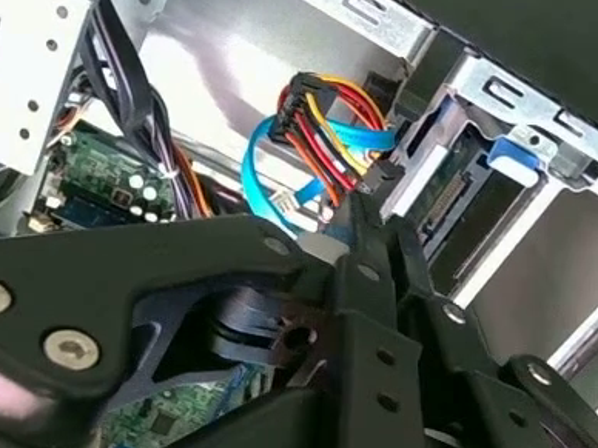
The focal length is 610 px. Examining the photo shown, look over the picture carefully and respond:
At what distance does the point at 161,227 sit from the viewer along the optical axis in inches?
4.06

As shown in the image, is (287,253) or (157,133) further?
(157,133)

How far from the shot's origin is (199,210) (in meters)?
0.305

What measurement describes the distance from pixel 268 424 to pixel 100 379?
0.074 ft

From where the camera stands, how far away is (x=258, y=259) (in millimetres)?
108

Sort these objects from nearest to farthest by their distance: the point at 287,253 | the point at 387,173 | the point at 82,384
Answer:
the point at 82,384 < the point at 287,253 < the point at 387,173

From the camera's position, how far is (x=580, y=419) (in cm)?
10.4

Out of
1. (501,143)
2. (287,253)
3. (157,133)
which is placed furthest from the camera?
(157,133)

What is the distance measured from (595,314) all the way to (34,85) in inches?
7.86

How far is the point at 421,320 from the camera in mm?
126

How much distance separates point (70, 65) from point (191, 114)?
0.173m

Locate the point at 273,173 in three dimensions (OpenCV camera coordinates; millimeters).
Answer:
(-15, -30, 369)

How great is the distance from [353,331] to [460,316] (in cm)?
4.5

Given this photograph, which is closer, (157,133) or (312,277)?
(312,277)

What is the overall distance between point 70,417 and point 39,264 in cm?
2.4

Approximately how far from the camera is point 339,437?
0.235 feet

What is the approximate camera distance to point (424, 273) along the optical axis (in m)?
0.143

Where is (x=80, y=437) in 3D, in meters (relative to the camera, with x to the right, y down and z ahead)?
(-0.025, 0.025, 0.070)

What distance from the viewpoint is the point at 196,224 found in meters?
0.109

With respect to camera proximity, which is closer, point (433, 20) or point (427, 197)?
point (433, 20)

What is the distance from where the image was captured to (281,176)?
36.9 centimetres

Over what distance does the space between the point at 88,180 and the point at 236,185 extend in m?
0.085

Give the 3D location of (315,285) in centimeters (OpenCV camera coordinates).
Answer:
(0.3, 1.2, 11.9)
